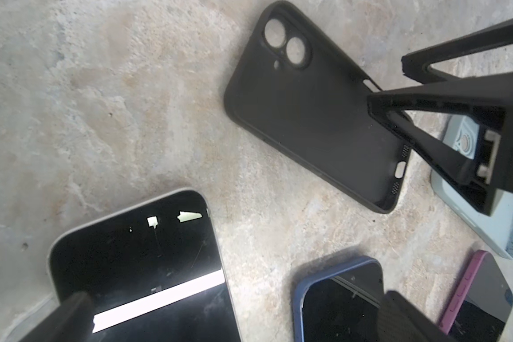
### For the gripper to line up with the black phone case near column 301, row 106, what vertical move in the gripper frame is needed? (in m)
Up: 0.019 metres.

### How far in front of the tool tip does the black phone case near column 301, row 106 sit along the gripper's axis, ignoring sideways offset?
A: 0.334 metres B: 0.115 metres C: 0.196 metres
B

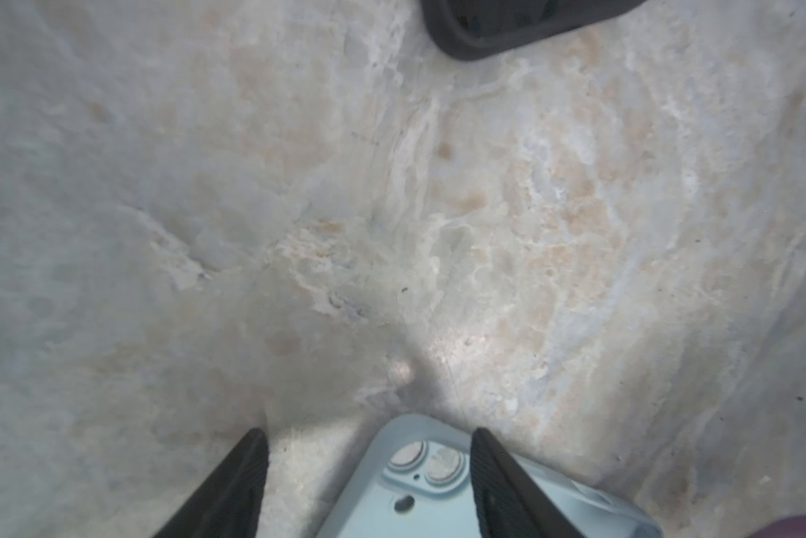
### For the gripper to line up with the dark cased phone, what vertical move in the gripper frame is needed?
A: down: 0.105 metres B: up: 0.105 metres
B

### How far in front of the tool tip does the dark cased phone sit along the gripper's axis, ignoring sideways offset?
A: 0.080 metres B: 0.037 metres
B

